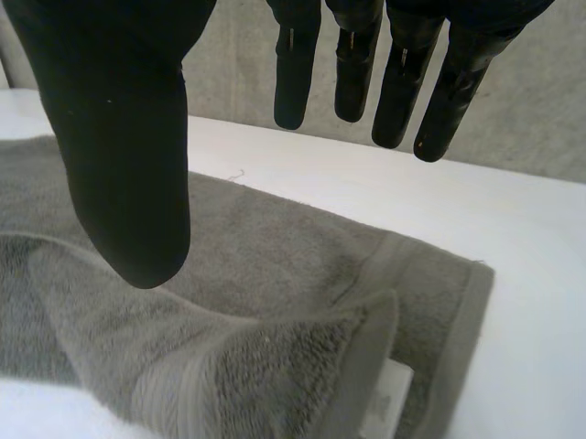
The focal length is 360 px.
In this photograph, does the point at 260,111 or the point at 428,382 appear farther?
the point at 260,111

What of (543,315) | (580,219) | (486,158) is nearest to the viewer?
(543,315)

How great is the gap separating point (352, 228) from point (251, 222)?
4.29 inches

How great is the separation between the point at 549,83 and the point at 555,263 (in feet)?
1.015

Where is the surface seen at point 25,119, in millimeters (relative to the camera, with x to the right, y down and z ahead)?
(-475, -175, 641)

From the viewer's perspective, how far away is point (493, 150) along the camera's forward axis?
580mm

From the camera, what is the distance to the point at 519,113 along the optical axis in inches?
21.44

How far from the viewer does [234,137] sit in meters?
0.631

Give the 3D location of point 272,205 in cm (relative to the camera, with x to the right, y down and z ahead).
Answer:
(-2.0, -1.3, 42.3)

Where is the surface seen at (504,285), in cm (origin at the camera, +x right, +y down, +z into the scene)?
(19.1, 6.2, 31.9)

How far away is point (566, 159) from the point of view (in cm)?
55.4

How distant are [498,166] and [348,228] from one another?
355 mm

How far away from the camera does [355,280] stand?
32.3 cm

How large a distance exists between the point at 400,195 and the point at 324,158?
0.144 metres

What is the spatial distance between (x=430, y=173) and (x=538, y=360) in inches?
13.86

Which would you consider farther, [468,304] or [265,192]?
[265,192]

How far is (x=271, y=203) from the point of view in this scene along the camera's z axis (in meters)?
0.427

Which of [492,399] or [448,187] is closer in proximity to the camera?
[492,399]

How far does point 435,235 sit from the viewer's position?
0.400m

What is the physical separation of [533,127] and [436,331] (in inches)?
17.28

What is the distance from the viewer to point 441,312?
0.291 meters

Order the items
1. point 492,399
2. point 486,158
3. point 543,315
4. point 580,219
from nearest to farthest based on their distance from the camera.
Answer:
point 492,399 → point 543,315 → point 580,219 → point 486,158

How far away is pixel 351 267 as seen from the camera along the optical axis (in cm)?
33.6
